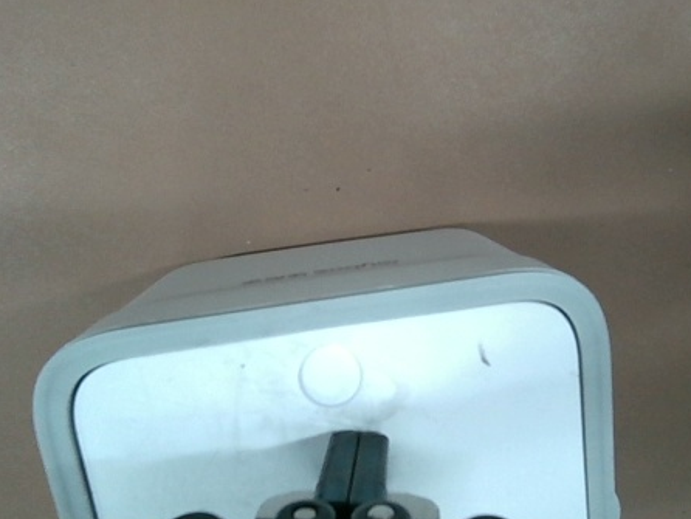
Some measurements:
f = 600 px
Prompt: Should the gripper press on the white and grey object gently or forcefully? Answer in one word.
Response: Gently

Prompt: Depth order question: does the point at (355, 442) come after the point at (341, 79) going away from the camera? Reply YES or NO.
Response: NO

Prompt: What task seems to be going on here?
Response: The gripper seems to be positioned over a pale, round-cornered object, perhaps to work with it, though the exact task isn't clear.

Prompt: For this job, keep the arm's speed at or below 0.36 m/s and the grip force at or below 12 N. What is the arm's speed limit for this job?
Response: 0.36 m/s

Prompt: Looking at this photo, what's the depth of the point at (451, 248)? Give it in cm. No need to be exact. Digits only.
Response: 20

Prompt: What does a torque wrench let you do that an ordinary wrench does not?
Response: It lets you tighten a bolt or nut to a chosen torque.

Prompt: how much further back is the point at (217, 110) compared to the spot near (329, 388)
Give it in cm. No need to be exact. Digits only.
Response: 10

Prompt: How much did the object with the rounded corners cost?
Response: The photo doesn't show its price, so I can't tell.

